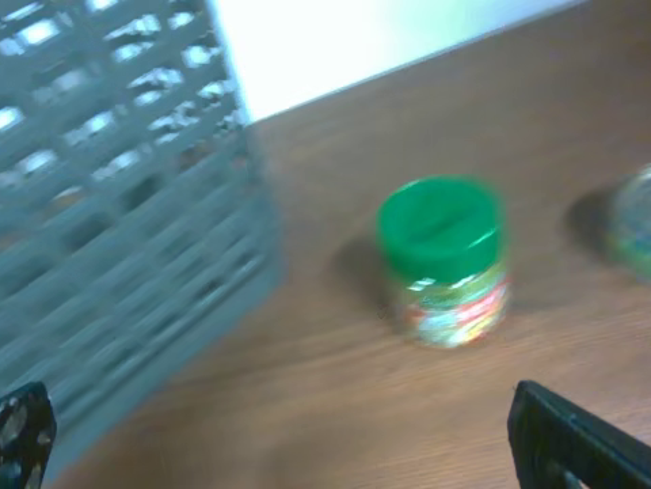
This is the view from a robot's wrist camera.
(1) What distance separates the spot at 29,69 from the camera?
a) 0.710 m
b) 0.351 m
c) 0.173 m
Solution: c
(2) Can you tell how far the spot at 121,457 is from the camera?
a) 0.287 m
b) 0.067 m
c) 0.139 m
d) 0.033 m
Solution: a
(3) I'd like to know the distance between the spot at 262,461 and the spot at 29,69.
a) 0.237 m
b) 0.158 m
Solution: a
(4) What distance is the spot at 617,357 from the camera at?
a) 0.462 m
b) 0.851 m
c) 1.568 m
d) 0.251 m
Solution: d
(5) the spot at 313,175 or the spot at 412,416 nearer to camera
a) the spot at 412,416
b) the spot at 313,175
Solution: a
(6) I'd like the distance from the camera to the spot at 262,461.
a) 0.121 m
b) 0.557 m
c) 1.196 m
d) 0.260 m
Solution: d
